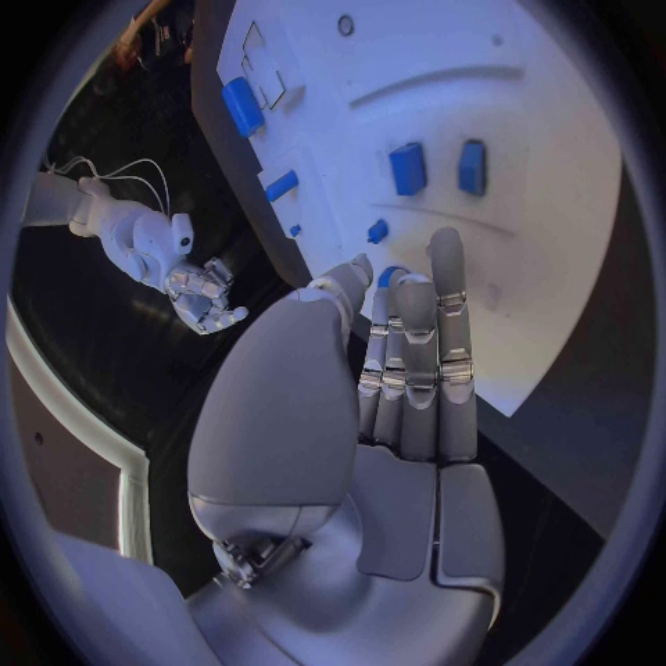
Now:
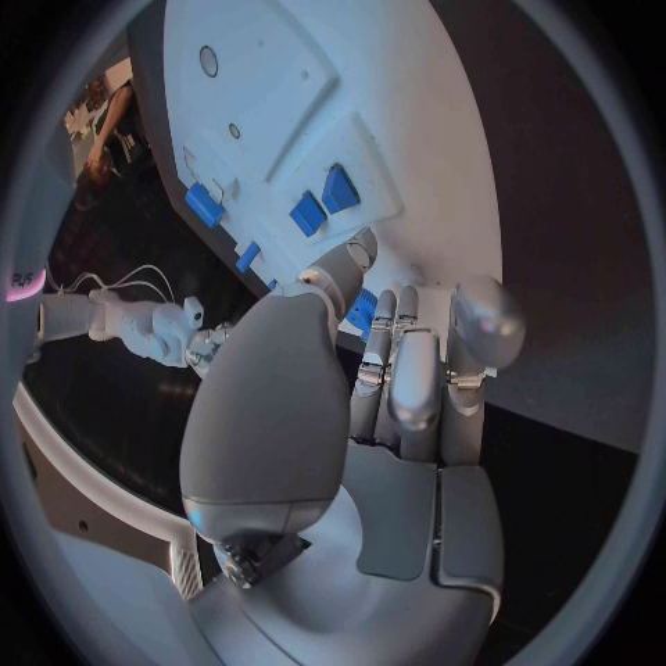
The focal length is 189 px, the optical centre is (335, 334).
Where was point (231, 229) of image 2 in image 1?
[261, 150]
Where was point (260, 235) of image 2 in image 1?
[304, 166]
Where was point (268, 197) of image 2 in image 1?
[342, 126]
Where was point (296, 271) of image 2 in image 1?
[333, 225]
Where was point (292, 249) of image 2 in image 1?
[341, 198]
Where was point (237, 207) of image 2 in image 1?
[286, 123]
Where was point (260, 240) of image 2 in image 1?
[302, 173]
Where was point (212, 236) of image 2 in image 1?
[230, 153]
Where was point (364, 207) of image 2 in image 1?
[485, 204]
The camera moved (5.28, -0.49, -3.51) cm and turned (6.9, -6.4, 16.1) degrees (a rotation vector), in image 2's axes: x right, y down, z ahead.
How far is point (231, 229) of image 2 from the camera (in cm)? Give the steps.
Match in image 1: (261, 150)
Lens distortion: too large to triangulate
Estimated depth ≈ 29.0 cm
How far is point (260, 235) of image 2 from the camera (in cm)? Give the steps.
Match in image 1: (304, 166)
Lens distortion: too large to triangulate
Estimated depth ≈ 23.5 cm
